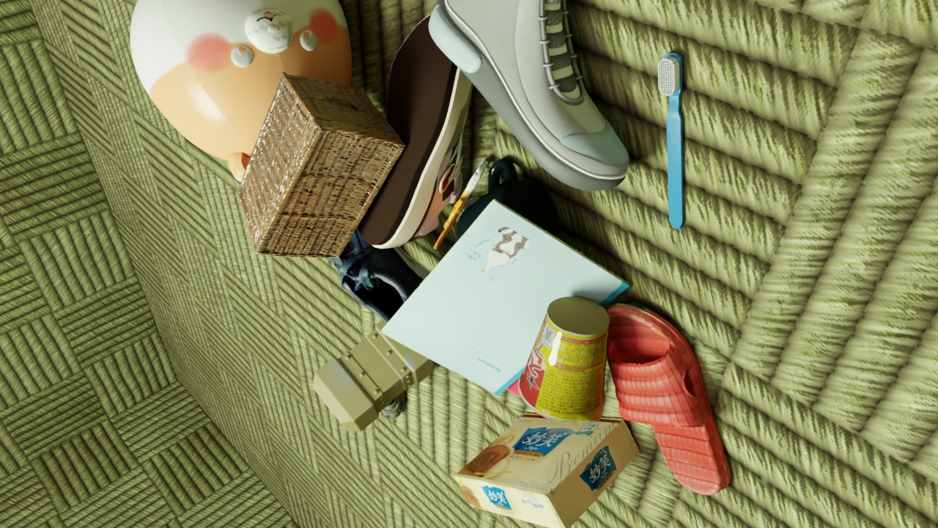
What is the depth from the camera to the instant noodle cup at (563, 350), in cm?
74.2
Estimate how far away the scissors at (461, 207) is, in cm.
80.4
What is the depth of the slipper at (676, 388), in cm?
73.8
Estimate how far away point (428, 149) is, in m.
0.746
